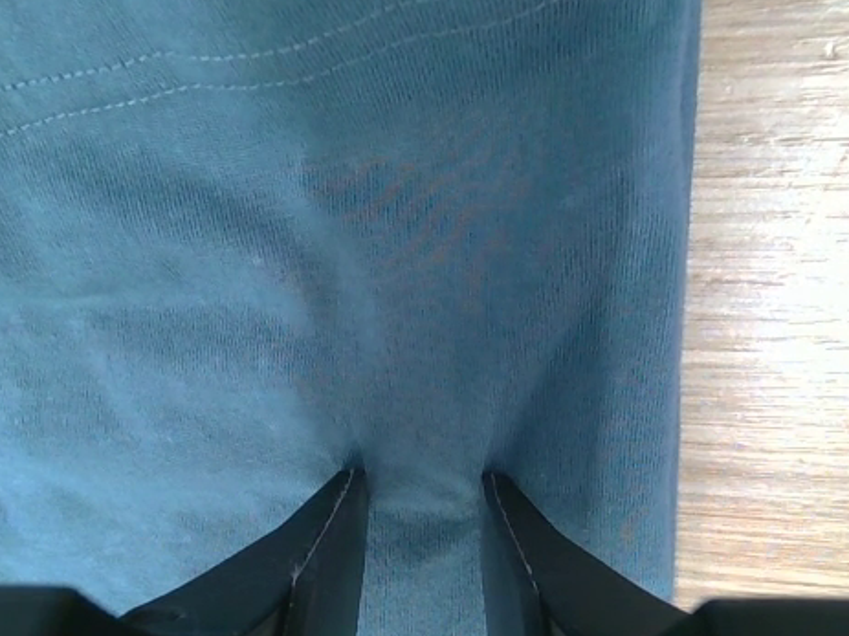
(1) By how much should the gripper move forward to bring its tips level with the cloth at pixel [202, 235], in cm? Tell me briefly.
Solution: The cloth: 2.0 centimetres.
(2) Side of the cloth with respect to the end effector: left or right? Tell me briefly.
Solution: My answer: left.
